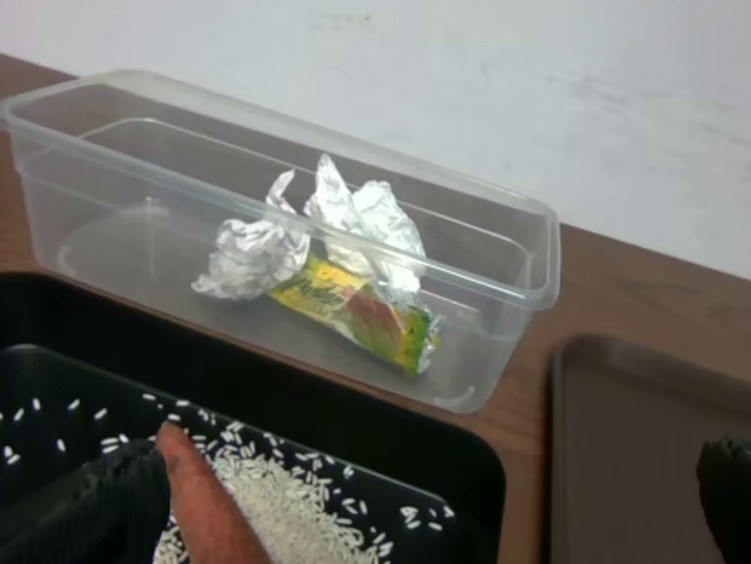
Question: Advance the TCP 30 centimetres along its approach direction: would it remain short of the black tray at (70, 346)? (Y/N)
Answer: N

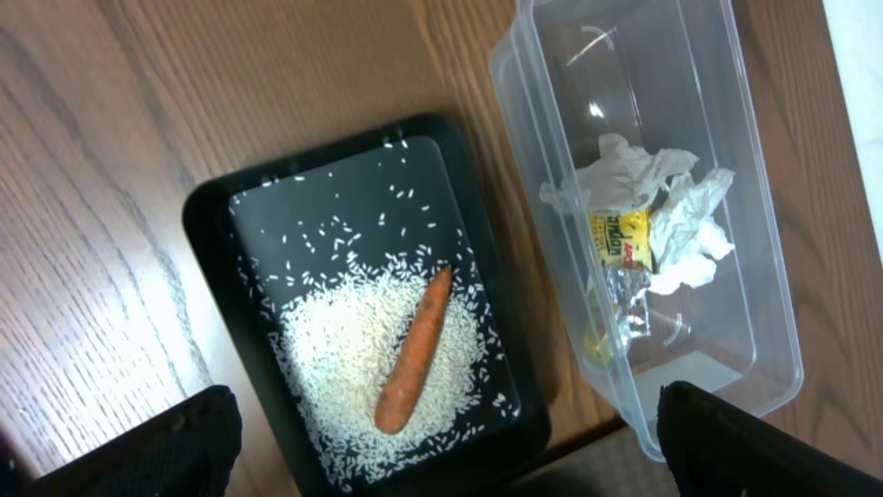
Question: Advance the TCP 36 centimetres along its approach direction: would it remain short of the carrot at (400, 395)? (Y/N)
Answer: N

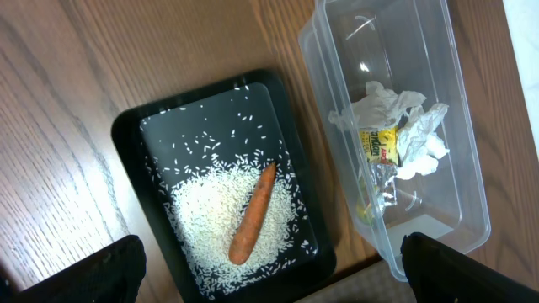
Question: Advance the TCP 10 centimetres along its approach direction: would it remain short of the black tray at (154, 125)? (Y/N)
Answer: Y

